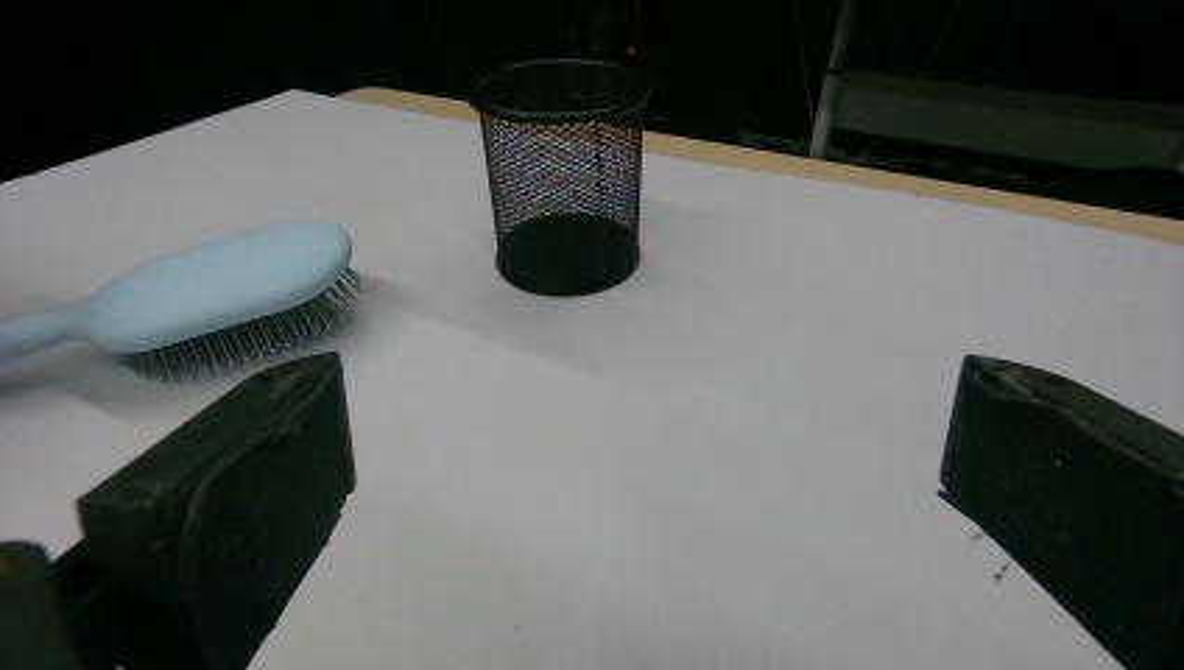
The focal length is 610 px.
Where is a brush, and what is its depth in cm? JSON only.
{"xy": [224, 302], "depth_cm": 26.9}
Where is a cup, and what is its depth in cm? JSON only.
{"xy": [565, 124], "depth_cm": 26.3}
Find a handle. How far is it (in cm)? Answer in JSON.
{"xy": [32, 333], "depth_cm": 25.6}
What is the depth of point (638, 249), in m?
0.341
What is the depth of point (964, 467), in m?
0.083
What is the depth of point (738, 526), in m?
0.211
